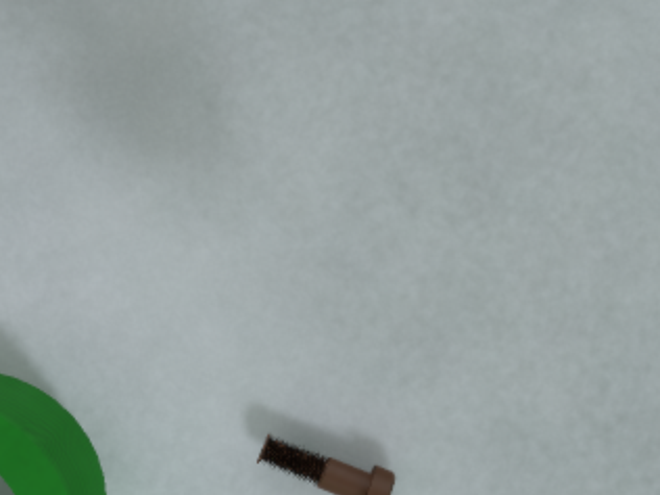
Determine the distance from the surface at [537, 301] to the bolt at [335, 477]. Use inches. Digits only.
=> 1.9
Based on this photo, what's the distance between the surface at [285, 159] and the surface at [629, 345], in inches? Digits only.
=> 2.7
Determine whether the bolt at [335, 477] is positioned at a distance of less than 3.6 inches from the camera. Yes or no?
=> no
Give me the range from the camera to the surface at [577, 151]. Use inches. Digits only.
=> 7.0
I'm checking: the surface at [285, 159] further than 17 inches from the camera? Yes or no?
=> no
How far is the surface at [629, 345] from me, looking through this camera, in inches? Digits only.
=> 7.1
What's the camera depth reading for the surface at [537, 301], in inches? Digits only.
=> 7.1
